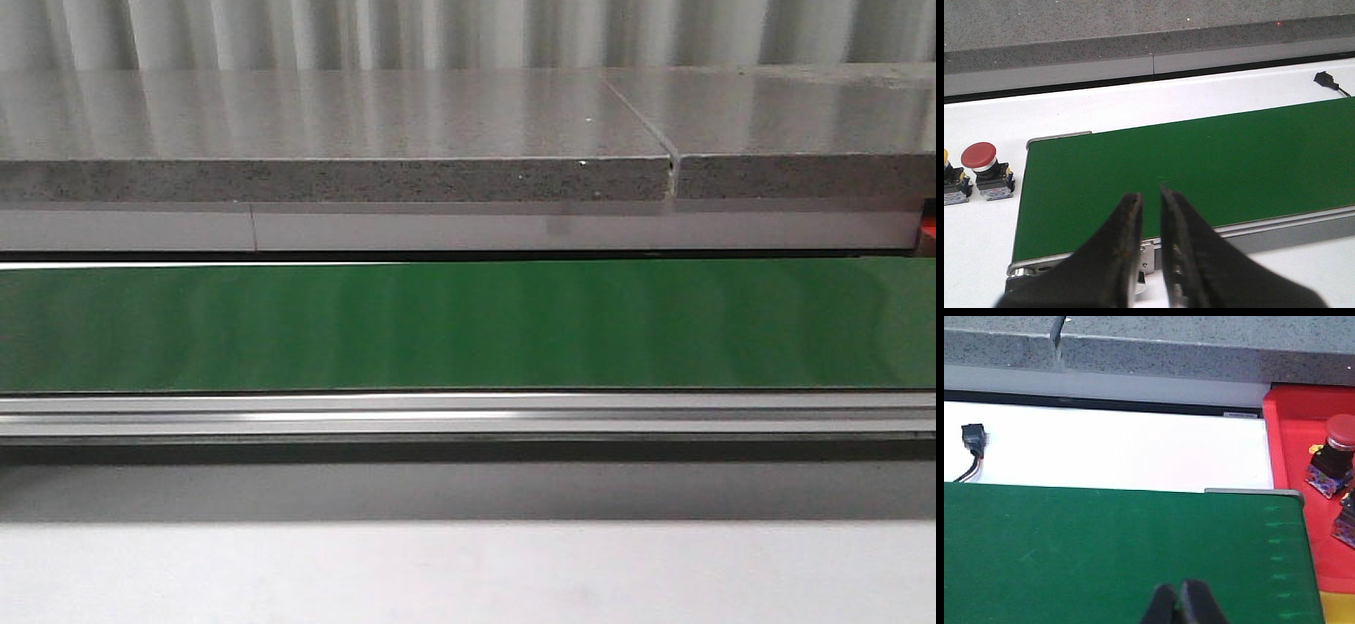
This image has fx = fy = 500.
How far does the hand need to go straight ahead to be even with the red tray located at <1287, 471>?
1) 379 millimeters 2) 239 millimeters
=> 1
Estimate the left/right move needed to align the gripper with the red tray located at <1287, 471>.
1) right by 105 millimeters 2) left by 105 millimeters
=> 1
